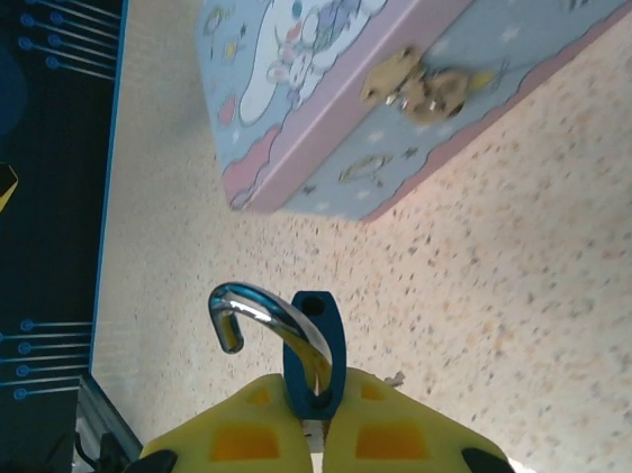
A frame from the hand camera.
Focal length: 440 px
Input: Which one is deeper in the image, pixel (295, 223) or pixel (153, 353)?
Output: pixel (153, 353)
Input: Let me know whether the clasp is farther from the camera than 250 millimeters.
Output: nope
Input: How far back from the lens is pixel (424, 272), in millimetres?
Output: 193
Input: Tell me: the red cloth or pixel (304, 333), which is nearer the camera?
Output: can't see any red cloth
